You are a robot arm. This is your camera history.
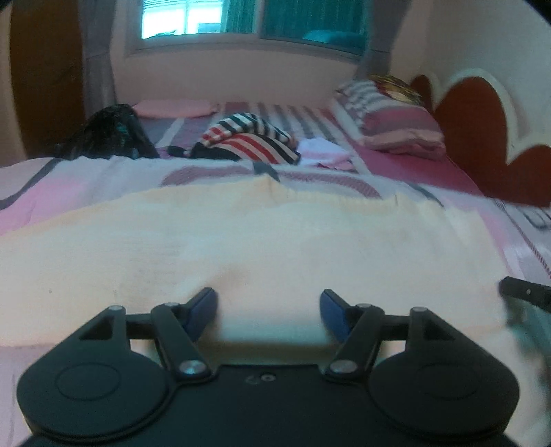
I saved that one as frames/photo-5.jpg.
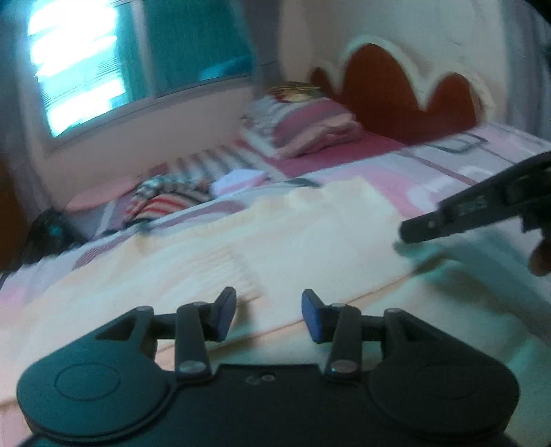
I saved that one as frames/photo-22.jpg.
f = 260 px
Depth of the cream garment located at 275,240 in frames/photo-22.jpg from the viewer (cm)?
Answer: 24.5 cm.
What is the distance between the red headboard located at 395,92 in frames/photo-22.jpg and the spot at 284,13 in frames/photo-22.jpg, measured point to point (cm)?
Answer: 113.3 cm.
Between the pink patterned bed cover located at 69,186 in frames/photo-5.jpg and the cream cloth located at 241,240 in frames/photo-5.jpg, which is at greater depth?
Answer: The pink patterned bed cover.
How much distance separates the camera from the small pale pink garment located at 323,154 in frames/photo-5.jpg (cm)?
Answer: 92.0 cm.
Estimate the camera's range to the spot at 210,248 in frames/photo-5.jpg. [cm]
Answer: 19.5 cm.
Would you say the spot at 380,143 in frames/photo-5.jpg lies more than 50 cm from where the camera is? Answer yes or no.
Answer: Yes.
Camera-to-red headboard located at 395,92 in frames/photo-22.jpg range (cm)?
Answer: 110.2 cm.
